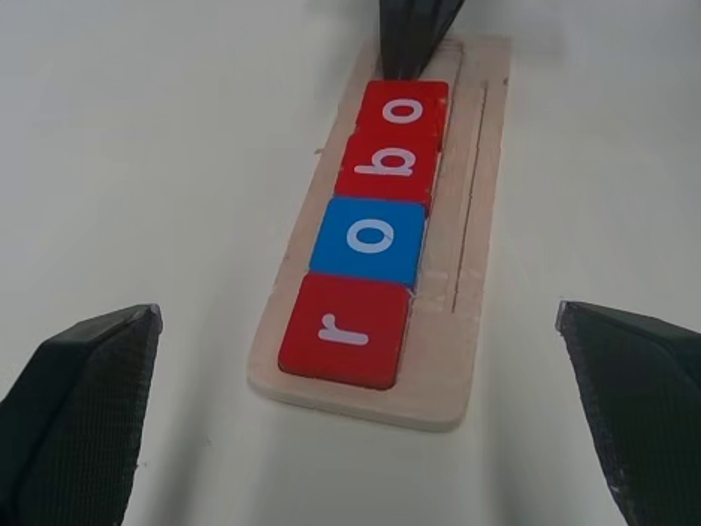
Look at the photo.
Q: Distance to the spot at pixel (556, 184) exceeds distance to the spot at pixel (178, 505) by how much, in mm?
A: 56 millimetres
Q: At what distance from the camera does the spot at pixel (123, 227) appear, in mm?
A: 196 millimetres
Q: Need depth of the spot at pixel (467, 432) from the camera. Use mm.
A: 146 millimetres
